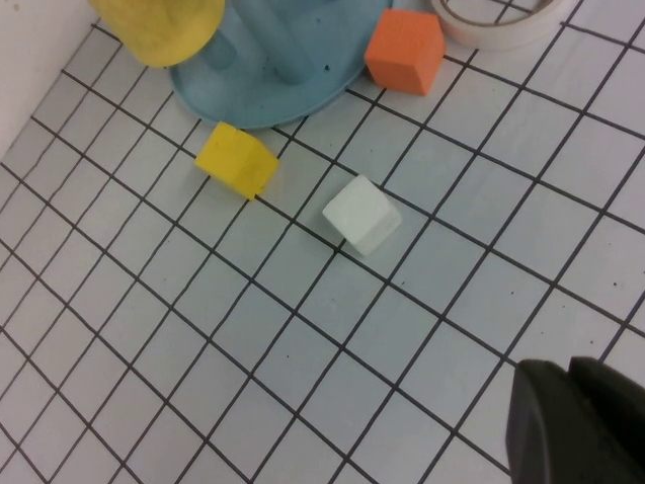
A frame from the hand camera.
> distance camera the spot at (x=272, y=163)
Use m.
Looks like 0.429 m.
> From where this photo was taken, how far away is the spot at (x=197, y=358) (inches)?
16.1 in or so.
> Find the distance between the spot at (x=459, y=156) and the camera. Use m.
0.388 m or so.
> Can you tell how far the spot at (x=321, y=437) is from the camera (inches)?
Maybe 14.1 in.
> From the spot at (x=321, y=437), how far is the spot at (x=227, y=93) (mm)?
Around 266 mm.
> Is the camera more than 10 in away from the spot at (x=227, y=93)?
yes
